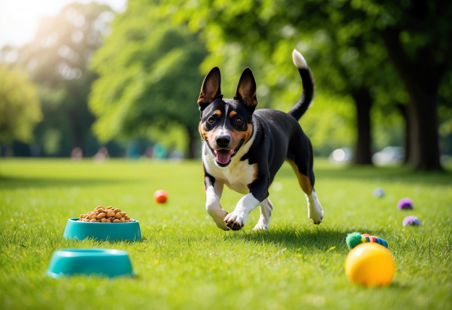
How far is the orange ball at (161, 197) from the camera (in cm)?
910.2
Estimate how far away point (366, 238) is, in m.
4.39
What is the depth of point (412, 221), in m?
6.27
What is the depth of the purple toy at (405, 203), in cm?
803.1
